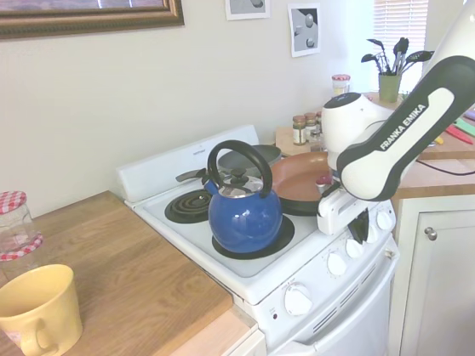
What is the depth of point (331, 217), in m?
0.635
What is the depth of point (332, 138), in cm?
59.7
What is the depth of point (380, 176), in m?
0.473
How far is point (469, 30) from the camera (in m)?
0.373
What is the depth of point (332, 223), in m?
0.640
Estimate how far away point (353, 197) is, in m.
0.668
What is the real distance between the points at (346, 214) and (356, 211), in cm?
3.2
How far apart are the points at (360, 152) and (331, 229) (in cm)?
22.2
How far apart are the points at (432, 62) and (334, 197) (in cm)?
31.5
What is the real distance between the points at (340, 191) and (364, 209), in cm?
10.1
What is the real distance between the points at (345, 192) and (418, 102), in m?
0.279
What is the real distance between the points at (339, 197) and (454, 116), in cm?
28.9
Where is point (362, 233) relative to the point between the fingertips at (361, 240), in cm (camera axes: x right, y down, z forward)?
-0.5, -2.2, -2.7
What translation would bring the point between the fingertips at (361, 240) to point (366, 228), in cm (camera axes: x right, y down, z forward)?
0.5, -3.2, -2.2
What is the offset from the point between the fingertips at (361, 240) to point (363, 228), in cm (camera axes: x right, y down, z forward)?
-0.2, -3.3, -2.8
